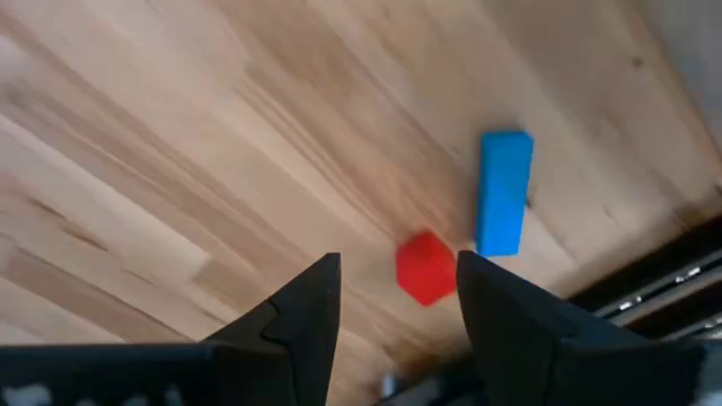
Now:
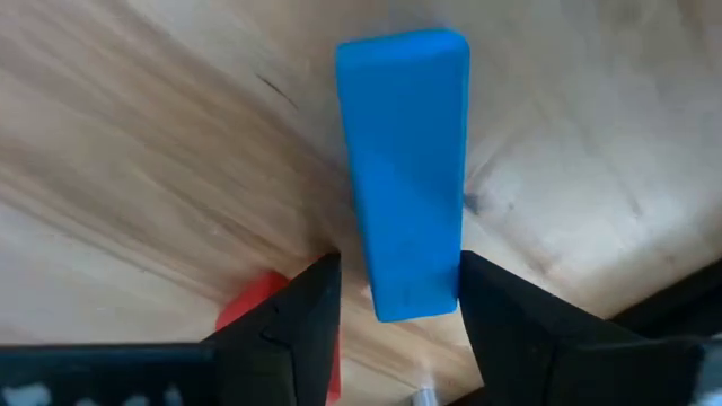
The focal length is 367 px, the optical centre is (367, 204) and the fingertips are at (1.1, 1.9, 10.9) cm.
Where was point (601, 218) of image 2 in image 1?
[591, 215]
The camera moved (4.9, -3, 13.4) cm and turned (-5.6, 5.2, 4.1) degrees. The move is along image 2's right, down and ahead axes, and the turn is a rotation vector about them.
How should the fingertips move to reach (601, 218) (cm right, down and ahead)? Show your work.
Match in image 1: (591, 215)
Lens distortion: small
Without the rotation = (591, 215) rotated by (5.6, -5.2, -4.1) degrees = (547, 165)
Disparity in x = 547 - 601 = -54 px
Pixels from centre = 547 - 367 = 180 px
Depth = (focal length × move right - pixels from centre × move ahead) / disparity = (367 × 4.9 - 180 × 13.4) / (-54) = (1798.3 - 2412) / (-54) = -613.7 / (-54) = 11.4 cm
Right of the camera = (x - centre x) × depth / focal length = (601 - 367) × 11.4 / 367 = 7.3 cm
Down from the camera = (y - centre y) × depth / focal length = (218 - 204) × 11.4 / 367 = 0.4 cm
From the fingertips = (right, down, depth) - fingertips = (7.3, 0.4, 11.4) - (1.1, 1.9, 10.9) = (6.2, -1.5, 0.5) cm
Between the fingers? no
